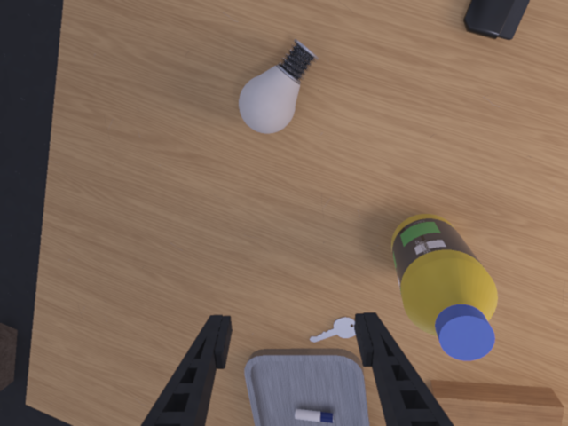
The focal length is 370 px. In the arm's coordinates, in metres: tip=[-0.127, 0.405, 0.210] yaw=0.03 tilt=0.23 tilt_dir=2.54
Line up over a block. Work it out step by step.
Block: pixel (497, 404)
Going straight down, the gripper lands at: (339, 168)
Error right in the image ≈ 0.157 m
Error up in the image ≈ -0.225 m
Image right, in the arm's axes = (cos(yaw), sin(yaw)) = (cos(0.03), sin(0.03)) = (1.000, 0.030)
Image up, in the arm's axes = (-sin(yaw), cos(yaw)) = (-0.030, 1.000)
Move = error right × image right + error up × image up = 0.157 × (1.000, 0.030) + (-0.225) × (-0.030, 1.000) = (0.164, -0.220) m
Target = tip + move = (-0.127, 0.405) + (0.164, -0.220) = (0.037, 0.185) m
Length of the move = √(0.164² + (-0.220)²) = 0.274 m
Lined up to begin with (within 0.02 m)? 0.274 ≥ 0.02, so no
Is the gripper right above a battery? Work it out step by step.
Battery: pixel (314, 415)
Going straight down, the gripper lands at: (339, 168)
Error right in the image ≈ -0.022 m
Error up in the image ≈ -0.284 m
Image right, in the arm's axes = (cos(yaw), sin(yaw)) = (cos(0.03), sin(0.03)) = (1.000, 0.030)
Image up, in the arm's axes = (-sin(yaw), cos(yaw)) = (-0.030, 1.000)
Move = error right × image right + error up × image up = -0.022 × (1.000, 0.030) + (-0.284) × (-0.030, 1.000) = (-0.013, -0.285) m
Target = tip + move = (-0.127, 0.405) + (-0.013, -0.285) = (-0.140, 0.120) m
Length of the move = √((-0.013)² + (-0.285)²) = 0.285 m
Lined up (within 0.02 m)? 0.285 ≥ 0.02, so no
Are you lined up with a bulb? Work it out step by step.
Bulb: pixel (275, 92)
Going straight down, the gripper lands at: (339, 168)
Error right in the image ≈ -0.050 m
Error up in the image ≈ 0.069 m
Image right, in the arm's axes = (cos(yaw), sin(yaw)) = (cos(0.03), sin(0.03)) = (1.000, 0.030)
Image up, in the arm's axes = (-sin(yaw), cos(yaw)) = (-0.030, 1.000)
Move = error right × image right + error up × image up = -0.050 × (1.000, 0.030) + 0.069 × (-0.030, 1.000) = (-0.052, 0.068) m
Target = tip + move = (-0.127, 0.405) + (-0.052, 0.068) = (-0.179, 0.473) m
Length of the move = √((-0.052)² + 0.068²) = 0.086 m
Lined up (within 0.02 m)? 0.086 ≥ 0.02, so no
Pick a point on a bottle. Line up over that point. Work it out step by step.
Bottle: pixel (445, 286)
Going straight down, the gripper lands at: (339, 168)
Error right in the image ≈ 0.074 m
Error up in the image ≈ -0.054 m
Image right, in the arm's axes = (cos(yaw), sin(yaw)) = (cos(0.03), sin(0.03)) = (1.000, 0.030)
Image up, in the arm's axes = (-sin(yaw), cos(yaw)) = (-0.030, 1.000)
Move = error right × image right + error up × image up = 0.074 × (1.000, 0.030) + (-0.054) × (-0.030, 1.000) = (0.076, -0.052) m
Target = tip + move = (-0.127, 0.405) + (0.076, -0.052) = (-0.051, 0.353) m
Length of the move = √(0.076² + (-0.052)²) = 0.092 m
Lined up to begin with (within 0.02 m)? 0.092 ≥ 0.02, so no
